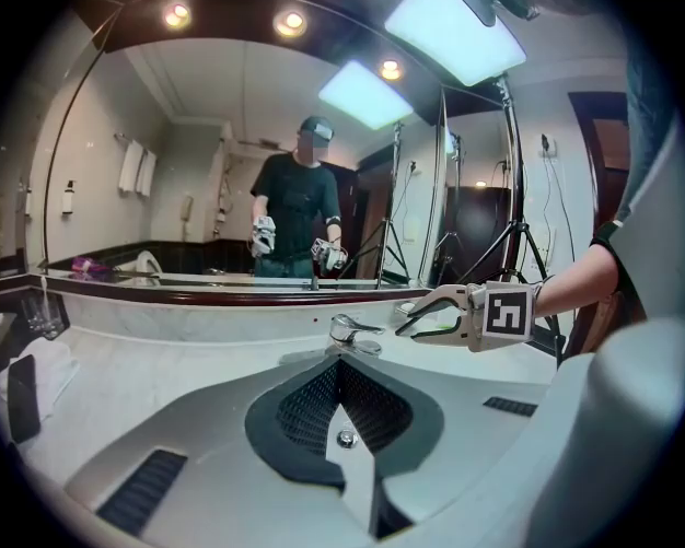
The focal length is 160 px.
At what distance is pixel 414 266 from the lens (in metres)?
0.991

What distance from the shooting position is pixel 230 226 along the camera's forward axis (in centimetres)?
164.6

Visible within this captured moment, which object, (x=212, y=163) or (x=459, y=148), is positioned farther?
(x=212, y=163)

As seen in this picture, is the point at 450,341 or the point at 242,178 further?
the point at 242,178

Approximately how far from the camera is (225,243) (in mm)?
1638

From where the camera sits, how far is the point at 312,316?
421 mm

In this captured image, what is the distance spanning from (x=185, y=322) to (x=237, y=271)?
5.843 ft

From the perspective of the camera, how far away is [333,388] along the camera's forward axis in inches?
3.75

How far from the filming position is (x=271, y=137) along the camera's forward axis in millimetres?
1348

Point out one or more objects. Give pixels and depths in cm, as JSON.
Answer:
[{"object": "chrome faucet", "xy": [348, 329], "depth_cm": 33.4}]

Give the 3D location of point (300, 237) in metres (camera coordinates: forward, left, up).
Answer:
(0.969, 0.256, 0.220)

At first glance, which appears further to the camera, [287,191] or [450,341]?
[287,191]

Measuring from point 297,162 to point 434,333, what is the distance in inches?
40.74

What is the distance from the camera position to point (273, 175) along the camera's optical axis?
80.5cm

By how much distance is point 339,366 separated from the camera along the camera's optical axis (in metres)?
0.099

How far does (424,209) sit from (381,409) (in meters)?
1.085

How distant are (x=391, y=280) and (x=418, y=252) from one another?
28.6cm

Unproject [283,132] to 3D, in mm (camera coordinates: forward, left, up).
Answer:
(1344, 601, 1481)
